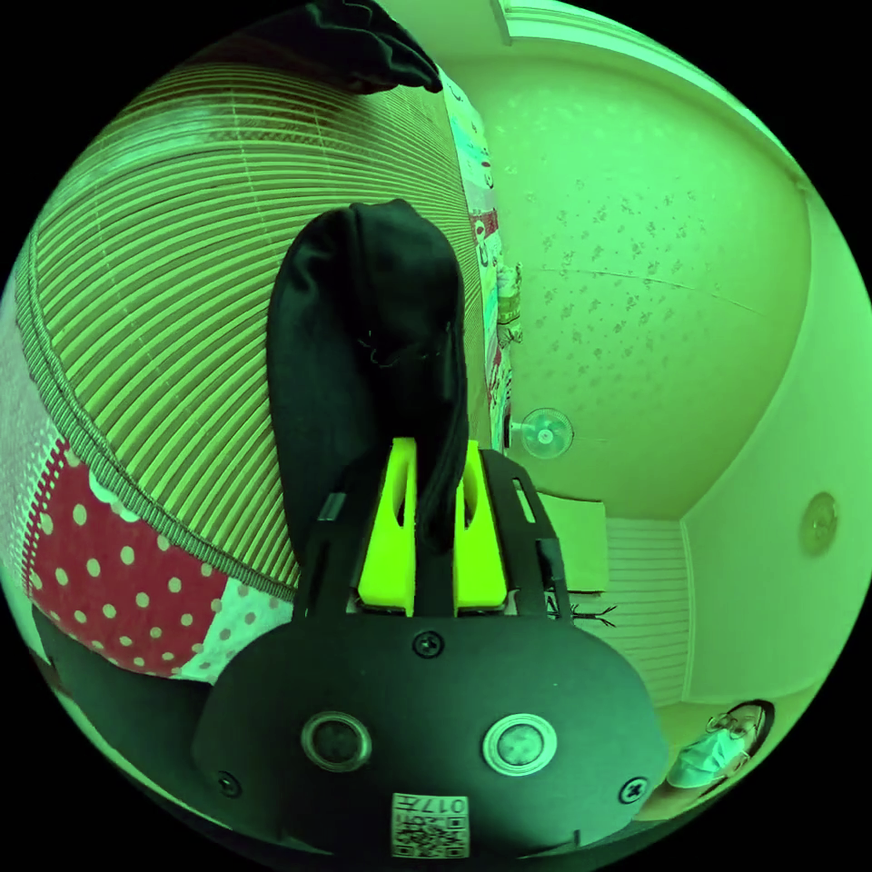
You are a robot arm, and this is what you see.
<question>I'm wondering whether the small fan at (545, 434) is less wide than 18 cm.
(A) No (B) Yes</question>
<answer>(A) No</answer>
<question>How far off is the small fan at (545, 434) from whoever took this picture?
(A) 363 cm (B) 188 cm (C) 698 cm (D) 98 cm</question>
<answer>(B) 188 cm</answer>
